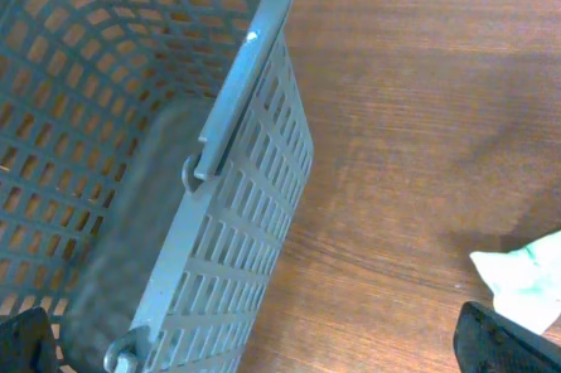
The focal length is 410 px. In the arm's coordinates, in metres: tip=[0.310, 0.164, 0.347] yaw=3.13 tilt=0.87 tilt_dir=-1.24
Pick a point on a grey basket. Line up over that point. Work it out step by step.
Grey basket: pixel (83, 189)
Spot straight below the gripper: (386, 332)
Offset right in the image ≈ -0.322 m
Offset up in the image ≈ 0.156 m
Image right, in the arm's axes = (cos(yaw), sin(yaw)) = (cos(3.13), sin(3.13)) = (-1.000, 0.012)
Image up, in the arm's axes = (-sin(yaw), cos(yaw)) = (-0.012, -1.000)
Move = offset right × image right + offset up × image up = -0.322 × (-1.000, 0.012) + 0.156 × (-0.012, -1.000) = (0.320, -0.160) m
Goal = tip + move = (0.310, 0.164) + (0.320, -0.160) = (0.630, 0.004) m
Length of the move = √(0.320² + (-0.160)²) = 0.358 m
Lined up before moving (within 0.02 m)? 0.358 ≥ 0.02, so no
